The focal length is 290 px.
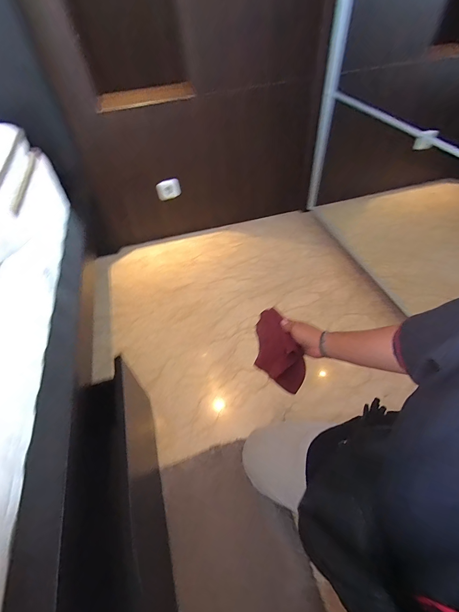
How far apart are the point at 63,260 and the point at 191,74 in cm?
99.3

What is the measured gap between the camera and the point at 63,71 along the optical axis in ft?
3.151

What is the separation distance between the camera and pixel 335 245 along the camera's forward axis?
1317 millimetres

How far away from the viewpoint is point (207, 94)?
1.227 m

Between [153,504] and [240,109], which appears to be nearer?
[153,504]

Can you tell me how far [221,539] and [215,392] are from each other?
37.3 centimetres

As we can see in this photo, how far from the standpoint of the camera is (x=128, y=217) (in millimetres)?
1396

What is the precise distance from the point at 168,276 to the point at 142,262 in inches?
6.45

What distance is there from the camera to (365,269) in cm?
123.9

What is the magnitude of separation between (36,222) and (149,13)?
0.995 m

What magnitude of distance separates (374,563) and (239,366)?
0.718 metres

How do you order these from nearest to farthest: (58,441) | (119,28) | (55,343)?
(58,441) < (55,343) < (119,28)

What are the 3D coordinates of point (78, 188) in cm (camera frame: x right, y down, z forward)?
(-64.6, -50.4, 124.1)

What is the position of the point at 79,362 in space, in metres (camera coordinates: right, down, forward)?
(-0.380, 0.142, 0.734)

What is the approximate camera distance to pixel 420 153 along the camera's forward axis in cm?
145.3

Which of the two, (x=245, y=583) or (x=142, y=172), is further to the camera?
(x=142, y=172)

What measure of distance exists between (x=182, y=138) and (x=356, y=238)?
95.4 cm

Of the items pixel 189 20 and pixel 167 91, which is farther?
pixel 167 91

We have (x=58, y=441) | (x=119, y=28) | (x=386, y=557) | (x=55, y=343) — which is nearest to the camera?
(x=386, y=557)

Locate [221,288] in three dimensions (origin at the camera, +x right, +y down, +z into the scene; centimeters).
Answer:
(-3.4, -7.5, 123.9)

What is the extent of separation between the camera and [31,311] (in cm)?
69.1

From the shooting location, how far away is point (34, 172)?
909 millimetres

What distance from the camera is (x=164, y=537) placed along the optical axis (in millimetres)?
699
